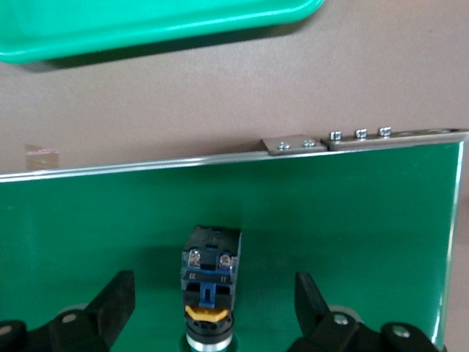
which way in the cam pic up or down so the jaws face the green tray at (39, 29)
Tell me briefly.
Looks like up.
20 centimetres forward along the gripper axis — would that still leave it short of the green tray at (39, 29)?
Nope.
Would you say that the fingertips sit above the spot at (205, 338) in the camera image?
Yep.
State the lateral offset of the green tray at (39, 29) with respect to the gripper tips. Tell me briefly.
For the green tray at (39, 29): 14.0 centimetres to the left.
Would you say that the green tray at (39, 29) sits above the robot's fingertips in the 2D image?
Yep.
